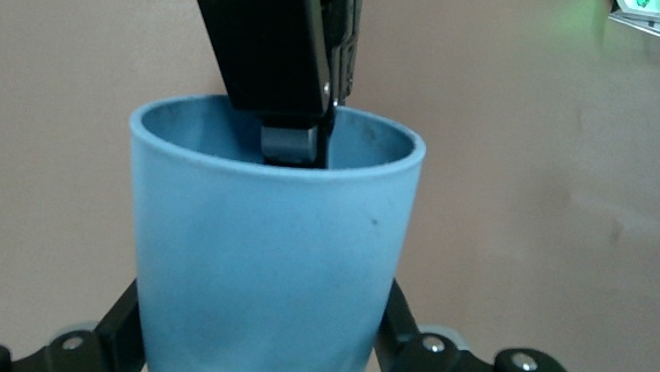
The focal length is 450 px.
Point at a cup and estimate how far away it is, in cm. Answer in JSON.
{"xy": [268, 262], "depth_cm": 9.6}
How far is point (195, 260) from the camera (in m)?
0.10
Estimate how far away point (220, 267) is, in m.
0.10
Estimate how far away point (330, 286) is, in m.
0.10
